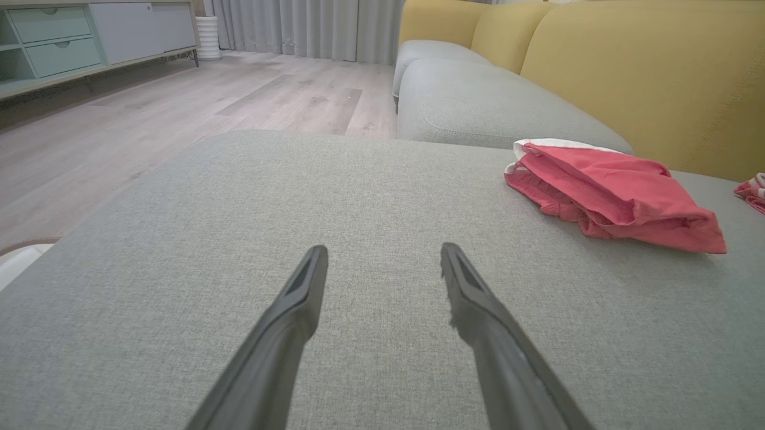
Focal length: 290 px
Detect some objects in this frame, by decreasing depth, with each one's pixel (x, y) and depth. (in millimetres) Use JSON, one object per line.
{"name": "gray curtain", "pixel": [361, 30], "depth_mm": 3342}
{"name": "white ribbed pot", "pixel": [209, 49], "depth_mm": 2829}
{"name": "yellow and gray sofa", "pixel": [679, 84], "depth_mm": 653}
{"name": "red folded cloth", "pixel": [609, 193], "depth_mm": 259}

